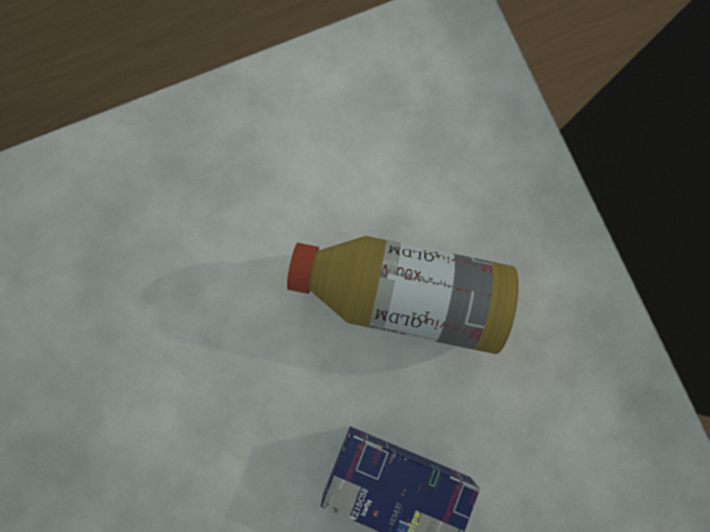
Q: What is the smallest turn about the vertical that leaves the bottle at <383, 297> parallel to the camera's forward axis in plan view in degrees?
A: 78°
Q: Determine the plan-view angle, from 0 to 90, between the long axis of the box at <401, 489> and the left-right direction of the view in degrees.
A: 22°
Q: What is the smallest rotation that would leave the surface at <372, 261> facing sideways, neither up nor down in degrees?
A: 70°
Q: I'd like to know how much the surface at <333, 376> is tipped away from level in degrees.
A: 0°
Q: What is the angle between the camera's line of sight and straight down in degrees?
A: 7°
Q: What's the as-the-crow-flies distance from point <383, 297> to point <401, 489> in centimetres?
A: 11.5 centimetres
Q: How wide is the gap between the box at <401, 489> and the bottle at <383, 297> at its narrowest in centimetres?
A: 6.4 centimetres
